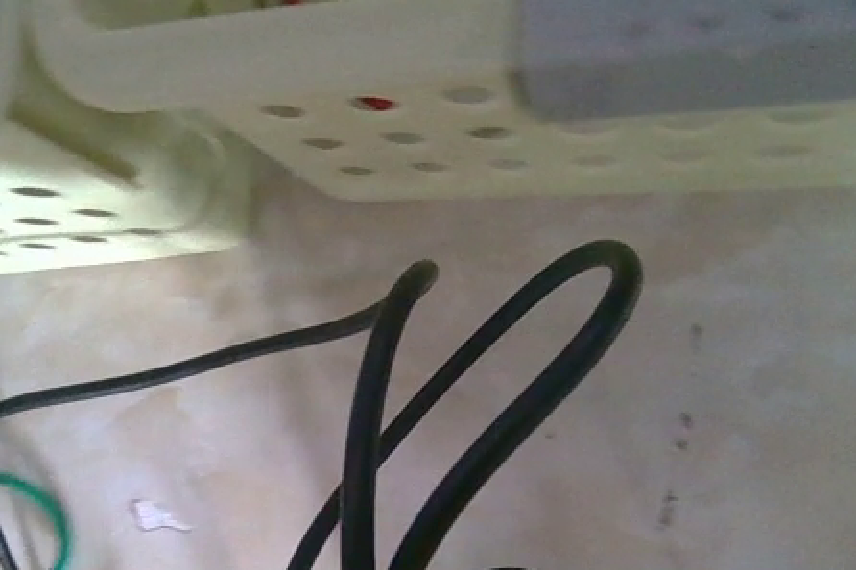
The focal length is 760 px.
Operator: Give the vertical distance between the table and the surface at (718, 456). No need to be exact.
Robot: 0 centimeters.
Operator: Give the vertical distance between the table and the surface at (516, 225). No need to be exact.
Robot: 0 centimeters.
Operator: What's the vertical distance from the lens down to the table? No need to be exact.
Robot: 15 centimeters.
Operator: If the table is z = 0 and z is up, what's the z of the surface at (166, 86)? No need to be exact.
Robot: 8 centimeters.
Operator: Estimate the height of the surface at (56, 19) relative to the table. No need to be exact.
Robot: 8 centimeters.
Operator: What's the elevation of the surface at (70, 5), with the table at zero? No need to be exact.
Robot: 8 centimeters.
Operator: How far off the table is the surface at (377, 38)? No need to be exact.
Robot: 8 centimeters.
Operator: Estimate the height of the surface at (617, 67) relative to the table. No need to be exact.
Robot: 8 centimeters.
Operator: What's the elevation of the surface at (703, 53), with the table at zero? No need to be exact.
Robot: 8 centimeters.
